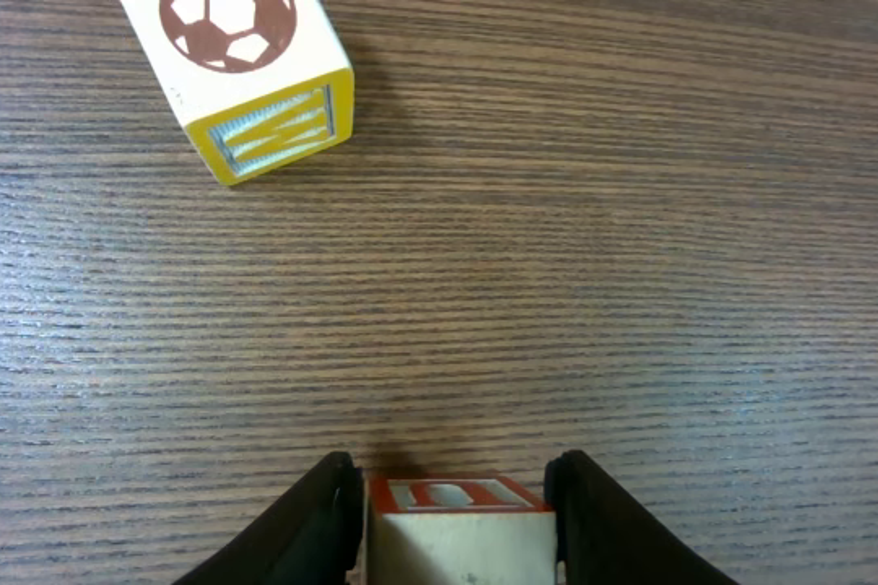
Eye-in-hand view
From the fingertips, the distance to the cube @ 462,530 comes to 1.7 centimeters.
